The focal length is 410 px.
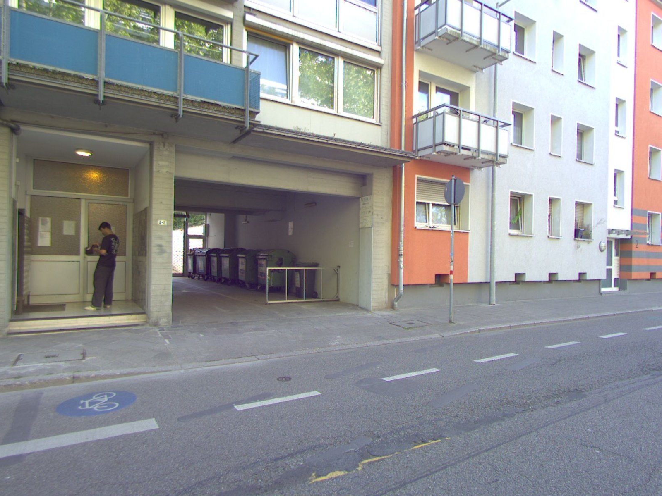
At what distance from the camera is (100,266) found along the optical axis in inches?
316

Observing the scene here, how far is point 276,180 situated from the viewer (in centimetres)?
946

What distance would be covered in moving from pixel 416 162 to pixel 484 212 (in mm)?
3039

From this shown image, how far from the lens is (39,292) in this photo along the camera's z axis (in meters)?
8.55

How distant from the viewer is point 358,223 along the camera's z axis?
10763 millimetres

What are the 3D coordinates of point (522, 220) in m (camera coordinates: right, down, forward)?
(6.39, -0.87, 13.98)

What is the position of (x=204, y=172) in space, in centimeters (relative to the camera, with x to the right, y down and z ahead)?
(-271, -154, 857)

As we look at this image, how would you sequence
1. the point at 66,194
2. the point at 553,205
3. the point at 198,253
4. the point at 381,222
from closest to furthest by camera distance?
the point at 66,194, the point at 381,222, the point at 553,205, the point at 198,253

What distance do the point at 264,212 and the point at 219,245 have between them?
4856 millimetres

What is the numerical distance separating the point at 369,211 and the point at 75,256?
6.96m

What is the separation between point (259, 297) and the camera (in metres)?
11.5

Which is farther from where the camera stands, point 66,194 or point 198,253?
point 198,253

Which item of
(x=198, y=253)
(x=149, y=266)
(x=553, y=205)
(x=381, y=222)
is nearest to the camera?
(x=149, y=266)

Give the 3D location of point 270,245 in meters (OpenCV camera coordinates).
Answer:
(-2.35, -0.09, 15.73)

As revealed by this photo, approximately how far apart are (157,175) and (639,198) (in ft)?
64.2

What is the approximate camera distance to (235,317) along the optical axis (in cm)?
840

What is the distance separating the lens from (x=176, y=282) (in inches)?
615

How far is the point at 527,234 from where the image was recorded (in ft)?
45.2

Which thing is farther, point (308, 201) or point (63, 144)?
point (308, 201)

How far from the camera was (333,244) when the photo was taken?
12.0 meters

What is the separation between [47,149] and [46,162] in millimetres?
525

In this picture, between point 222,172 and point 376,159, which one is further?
point 376,159

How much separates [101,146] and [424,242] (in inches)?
314
